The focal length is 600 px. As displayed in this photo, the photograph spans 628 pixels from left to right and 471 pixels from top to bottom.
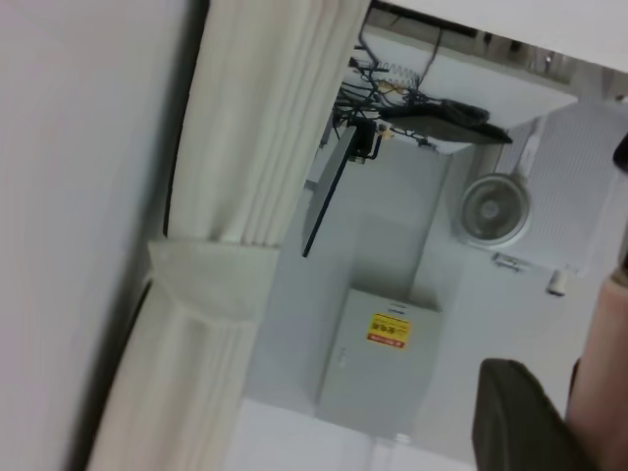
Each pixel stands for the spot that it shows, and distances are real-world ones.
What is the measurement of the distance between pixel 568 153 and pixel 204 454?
2.244 metres

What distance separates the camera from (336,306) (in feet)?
9.643

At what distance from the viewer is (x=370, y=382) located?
9.549 feet

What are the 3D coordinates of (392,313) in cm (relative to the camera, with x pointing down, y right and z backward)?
(35.4, 40.7, -288.5)

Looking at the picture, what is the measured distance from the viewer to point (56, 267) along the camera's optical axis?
55.4 centimetres

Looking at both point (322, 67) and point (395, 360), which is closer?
point (322, 67)

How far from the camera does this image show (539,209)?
2558mm

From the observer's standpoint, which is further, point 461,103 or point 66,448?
point 461,103

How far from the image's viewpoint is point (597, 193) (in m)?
2.539

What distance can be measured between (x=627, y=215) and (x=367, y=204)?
1.119 meters

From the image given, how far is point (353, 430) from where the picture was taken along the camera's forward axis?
2.936 metres

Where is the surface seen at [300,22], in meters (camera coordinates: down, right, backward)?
(-0.249, -0.009, -0.683)

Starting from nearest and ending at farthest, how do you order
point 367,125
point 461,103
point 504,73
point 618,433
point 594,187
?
point 618,433 → point 504,73 → point 461,103 → point 367,125 → point 594,187

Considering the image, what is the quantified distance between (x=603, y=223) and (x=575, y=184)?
20.3 centimetres

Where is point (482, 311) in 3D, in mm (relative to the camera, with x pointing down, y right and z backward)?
(339, 827, -2858)

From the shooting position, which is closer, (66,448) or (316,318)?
(66,448)

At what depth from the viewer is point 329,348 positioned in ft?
9.678

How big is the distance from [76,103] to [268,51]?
10.02 inches

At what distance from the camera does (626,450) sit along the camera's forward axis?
10.7 centimetres

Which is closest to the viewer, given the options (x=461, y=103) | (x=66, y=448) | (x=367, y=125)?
(x=66, y=448)

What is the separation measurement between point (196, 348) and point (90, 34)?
38.6 cm

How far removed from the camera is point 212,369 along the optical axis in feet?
2.433

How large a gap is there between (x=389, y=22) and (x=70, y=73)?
0.727 m
